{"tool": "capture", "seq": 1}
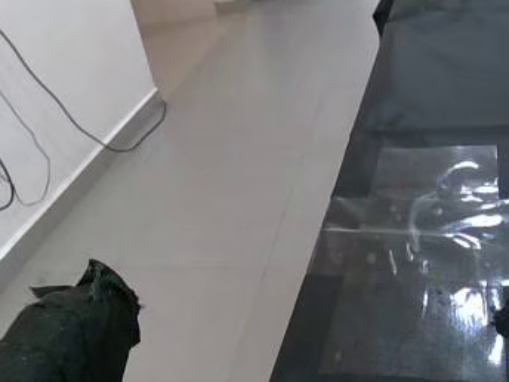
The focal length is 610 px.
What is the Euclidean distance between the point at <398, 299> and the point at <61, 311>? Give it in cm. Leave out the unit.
17.2
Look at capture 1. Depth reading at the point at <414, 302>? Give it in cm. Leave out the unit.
22.8
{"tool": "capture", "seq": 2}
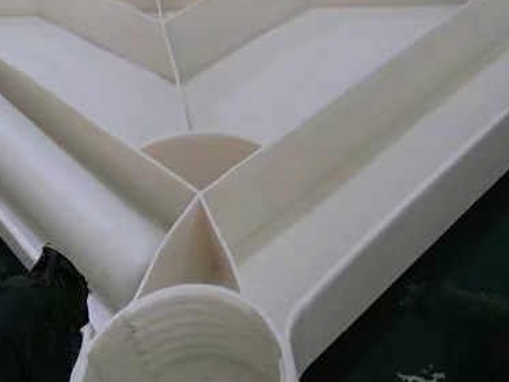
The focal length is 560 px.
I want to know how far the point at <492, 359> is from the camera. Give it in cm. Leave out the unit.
8.1
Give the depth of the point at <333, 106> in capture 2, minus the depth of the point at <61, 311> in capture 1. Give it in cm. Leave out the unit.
12.3
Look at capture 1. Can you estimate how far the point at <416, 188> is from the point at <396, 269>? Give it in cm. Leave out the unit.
6.3
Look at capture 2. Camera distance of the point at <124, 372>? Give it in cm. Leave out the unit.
14.5
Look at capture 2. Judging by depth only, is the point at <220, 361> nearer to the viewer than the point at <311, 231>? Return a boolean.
true
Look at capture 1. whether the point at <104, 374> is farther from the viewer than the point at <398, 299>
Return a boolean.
false
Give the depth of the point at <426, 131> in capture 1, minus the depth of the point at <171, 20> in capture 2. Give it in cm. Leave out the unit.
6.2
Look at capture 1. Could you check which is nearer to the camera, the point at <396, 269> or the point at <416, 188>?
point at <396, 269>
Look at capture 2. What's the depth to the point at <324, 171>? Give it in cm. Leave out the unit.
22.0
